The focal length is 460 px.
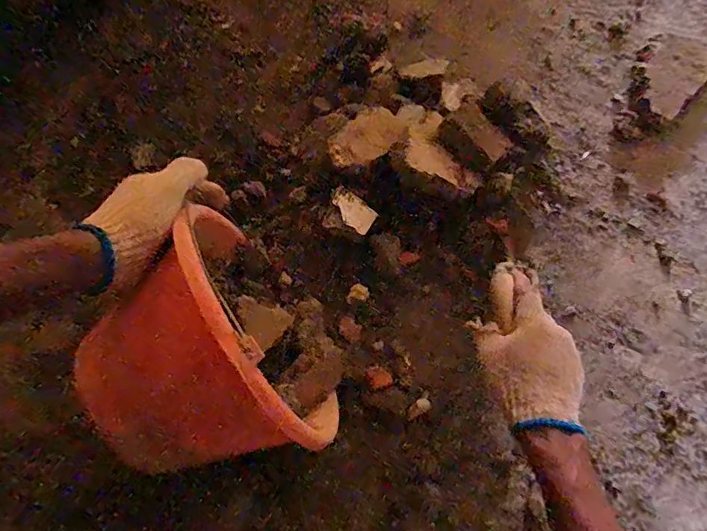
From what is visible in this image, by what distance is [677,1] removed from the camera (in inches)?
28.85

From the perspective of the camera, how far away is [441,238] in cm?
56.0

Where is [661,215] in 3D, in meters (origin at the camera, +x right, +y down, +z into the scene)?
(0.420, -0.068, 0.627)

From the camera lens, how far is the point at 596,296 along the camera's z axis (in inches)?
23.16

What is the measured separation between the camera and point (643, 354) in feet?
1.86

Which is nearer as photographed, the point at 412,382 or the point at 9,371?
the point at 9,371

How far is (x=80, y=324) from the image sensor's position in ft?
1.19

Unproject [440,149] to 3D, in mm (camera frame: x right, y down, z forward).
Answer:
(103, -138, 546)

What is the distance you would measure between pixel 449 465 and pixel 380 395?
111mm

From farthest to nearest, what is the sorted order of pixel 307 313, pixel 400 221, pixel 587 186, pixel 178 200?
pixel 587 186 > pixel 400 221 > pixel 307 313 > pixel 178 200

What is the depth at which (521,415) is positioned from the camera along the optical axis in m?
0.40

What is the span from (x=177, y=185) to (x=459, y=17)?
0.53 meters

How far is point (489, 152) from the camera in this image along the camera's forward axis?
55.6 cm

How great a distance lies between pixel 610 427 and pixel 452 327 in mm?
219

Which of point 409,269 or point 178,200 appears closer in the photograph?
point 178,200

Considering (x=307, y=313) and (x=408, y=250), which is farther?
(x=408, y=250)

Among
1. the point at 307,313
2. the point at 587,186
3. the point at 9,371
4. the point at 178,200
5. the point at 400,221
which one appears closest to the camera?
the point at 9,371

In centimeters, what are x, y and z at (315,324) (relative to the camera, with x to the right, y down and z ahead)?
(-4.2, 6.6, 51.4)

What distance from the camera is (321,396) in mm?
490

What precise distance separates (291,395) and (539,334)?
0.823 feet

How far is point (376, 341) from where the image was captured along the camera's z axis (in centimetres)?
55.0

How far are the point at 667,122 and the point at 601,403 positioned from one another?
40.4 centimetres

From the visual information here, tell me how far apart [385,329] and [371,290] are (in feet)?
0.16
